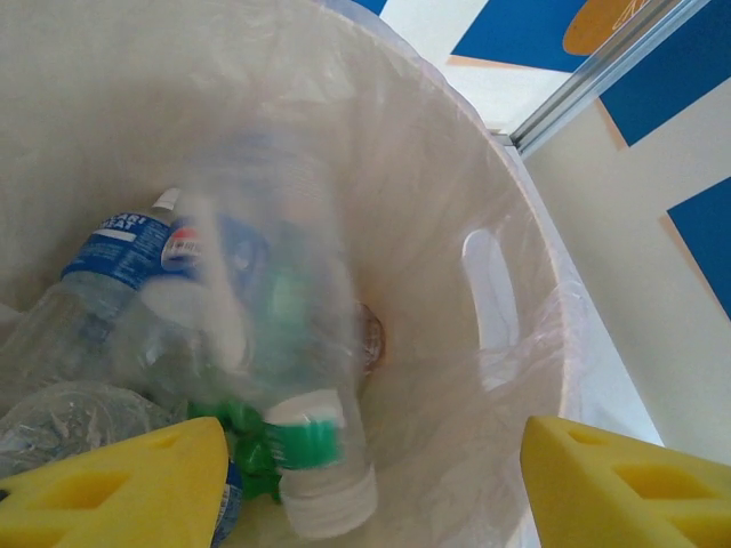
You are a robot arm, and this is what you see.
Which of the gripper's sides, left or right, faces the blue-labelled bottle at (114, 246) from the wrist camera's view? left
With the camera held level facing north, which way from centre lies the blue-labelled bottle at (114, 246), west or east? west
